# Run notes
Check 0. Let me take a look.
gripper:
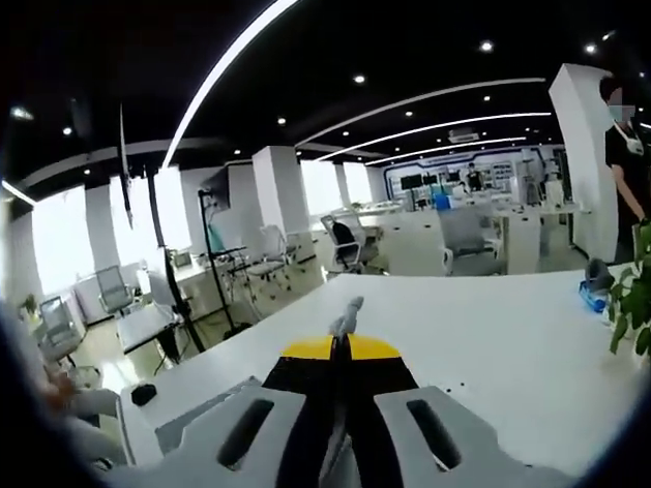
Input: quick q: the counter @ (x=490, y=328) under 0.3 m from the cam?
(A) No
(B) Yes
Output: A
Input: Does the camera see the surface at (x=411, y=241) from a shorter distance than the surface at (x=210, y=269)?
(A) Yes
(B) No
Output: B
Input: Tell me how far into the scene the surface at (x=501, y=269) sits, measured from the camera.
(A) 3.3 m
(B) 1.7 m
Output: B
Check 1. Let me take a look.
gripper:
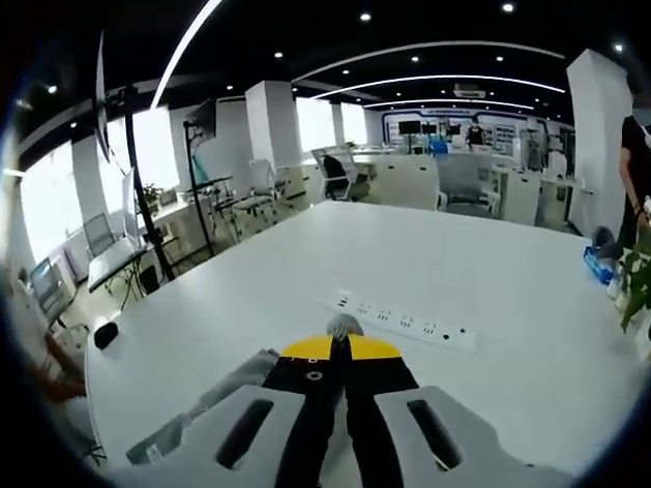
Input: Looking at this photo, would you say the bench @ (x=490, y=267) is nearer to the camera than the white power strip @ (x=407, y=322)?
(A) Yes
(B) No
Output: B
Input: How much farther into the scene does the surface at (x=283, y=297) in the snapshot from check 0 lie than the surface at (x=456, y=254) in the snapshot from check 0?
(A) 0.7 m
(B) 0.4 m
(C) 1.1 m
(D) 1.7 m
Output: C
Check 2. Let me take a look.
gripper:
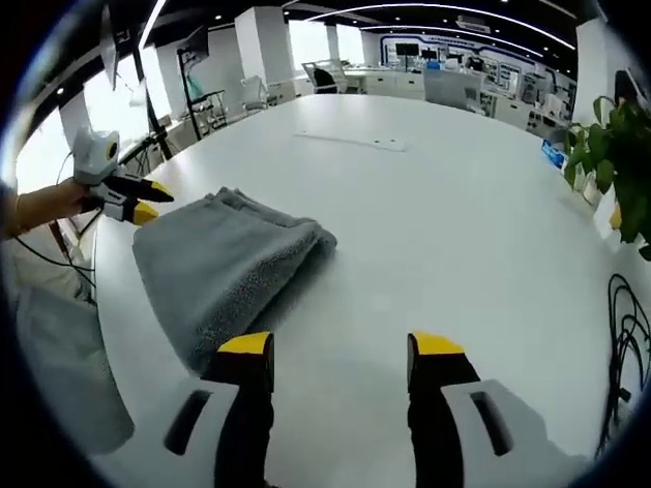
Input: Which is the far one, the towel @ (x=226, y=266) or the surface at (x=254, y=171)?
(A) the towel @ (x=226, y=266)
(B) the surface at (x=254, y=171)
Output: B
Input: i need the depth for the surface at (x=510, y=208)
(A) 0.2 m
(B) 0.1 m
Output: A
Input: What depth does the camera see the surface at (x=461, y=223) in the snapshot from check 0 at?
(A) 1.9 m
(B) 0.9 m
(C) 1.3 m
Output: A
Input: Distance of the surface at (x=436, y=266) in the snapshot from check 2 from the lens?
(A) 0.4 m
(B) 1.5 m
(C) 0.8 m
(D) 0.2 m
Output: D
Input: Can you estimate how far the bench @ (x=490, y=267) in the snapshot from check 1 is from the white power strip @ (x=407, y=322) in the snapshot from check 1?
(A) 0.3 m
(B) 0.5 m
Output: A
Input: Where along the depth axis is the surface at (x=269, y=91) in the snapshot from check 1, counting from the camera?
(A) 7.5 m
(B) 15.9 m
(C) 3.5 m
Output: C
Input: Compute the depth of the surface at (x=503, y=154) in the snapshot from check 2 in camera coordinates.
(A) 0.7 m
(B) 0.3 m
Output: B
